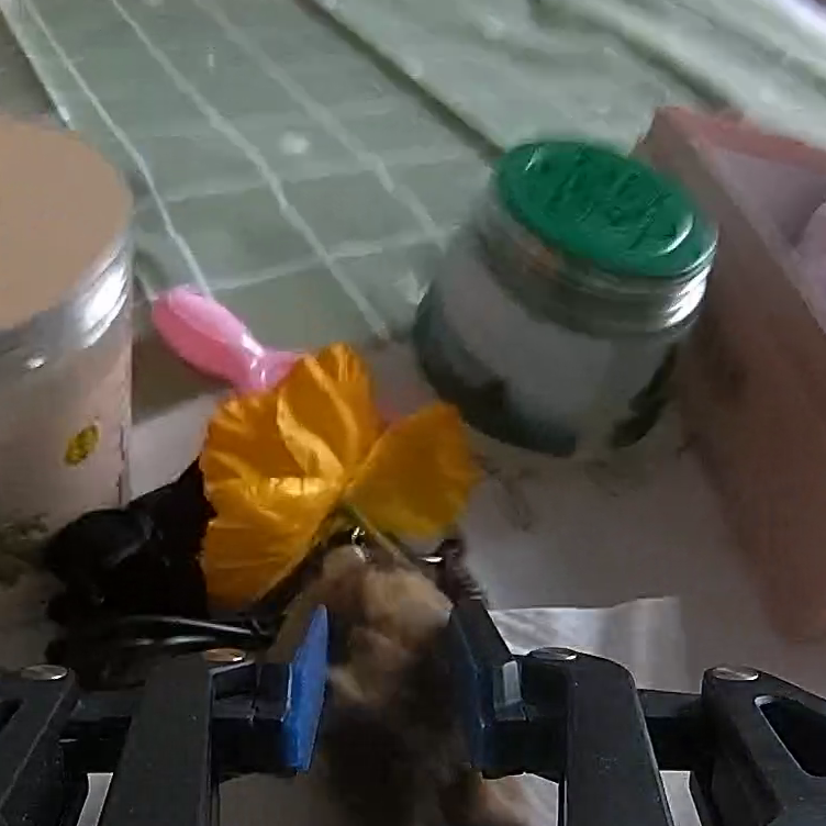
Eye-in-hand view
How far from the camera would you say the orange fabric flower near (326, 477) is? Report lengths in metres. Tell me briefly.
0.189 m, roughly.
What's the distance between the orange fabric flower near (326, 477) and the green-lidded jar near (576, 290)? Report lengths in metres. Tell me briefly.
Roughly 0.082 m in a straight line.
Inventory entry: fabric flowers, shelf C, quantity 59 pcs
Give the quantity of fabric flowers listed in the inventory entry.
59 pcs
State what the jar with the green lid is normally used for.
Storing things in a closed container
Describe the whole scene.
A black gripper with blue pads reaches toward a cluttered pale surface, with a brown furry item between its jaws. Around it are an orange fabric flower, a pink plastic item, black items, a jar with a green lid, a cylindrical container and a pinkish box. Pale green material with white grid lines covers the background.
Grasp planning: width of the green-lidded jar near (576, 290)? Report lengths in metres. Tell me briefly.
My estimate is 0.075 m.
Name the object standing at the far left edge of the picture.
A cylindrical container with a tan lid
